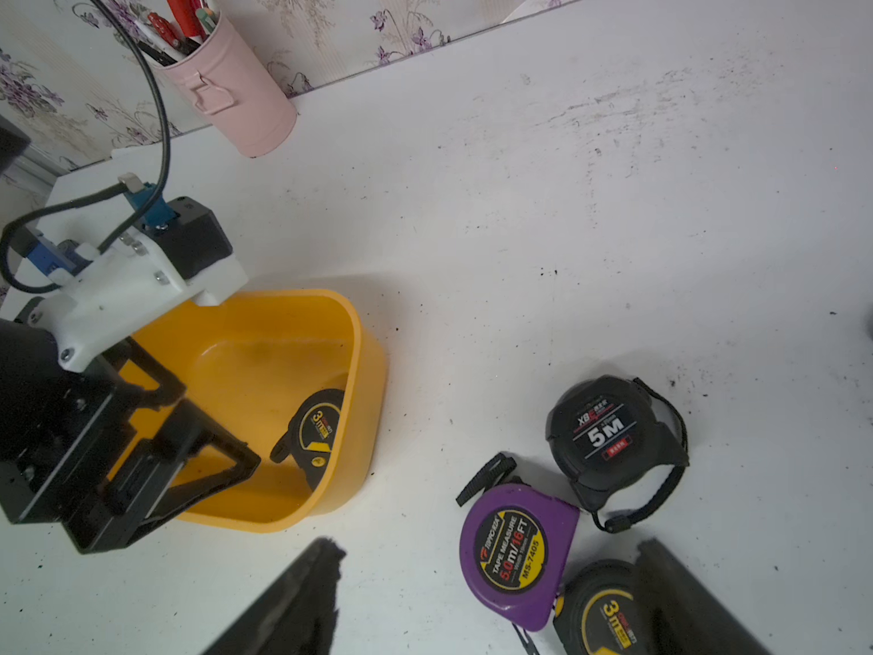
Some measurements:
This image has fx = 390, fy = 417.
The along-axis distance from the fingertips to the purple tape measure located at <518, 527> works out to 4.0 inches.
The along-axis distance from the fingertips to the black tape measure located at <609, 439> works out to 4.8 inches.
Relative to the gripper, the purple tape measure located at <518, 527> is on the right.
